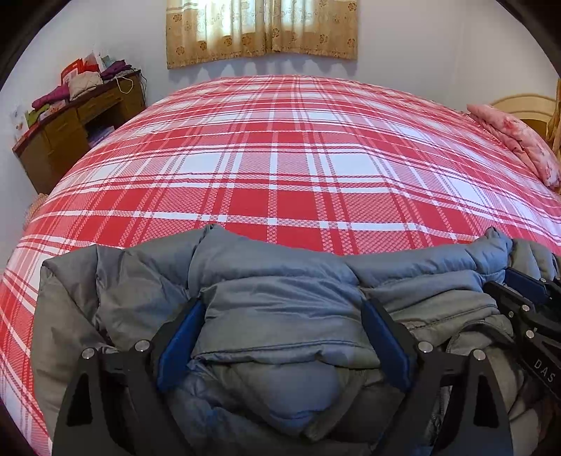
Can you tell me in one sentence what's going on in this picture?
A crumpled grey cloth lies in front of dark gripper fingers on a bed with a red and white plaid cover, with a cluttered brown cabinet and pale yellowish curtains in the background.
Quick sanity check: the red plaid bed at (280,158) more than 45 cm out from the camera?
no
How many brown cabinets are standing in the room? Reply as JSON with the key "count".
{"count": 1}
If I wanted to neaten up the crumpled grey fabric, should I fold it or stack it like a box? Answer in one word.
Fold
